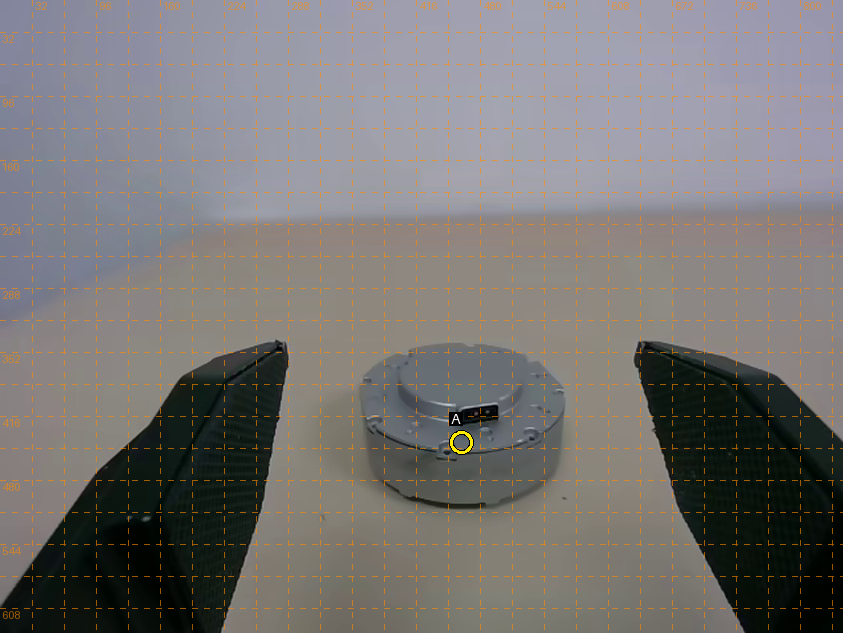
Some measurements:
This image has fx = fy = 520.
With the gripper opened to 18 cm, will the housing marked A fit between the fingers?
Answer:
Yes
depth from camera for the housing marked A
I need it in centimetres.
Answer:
19.8
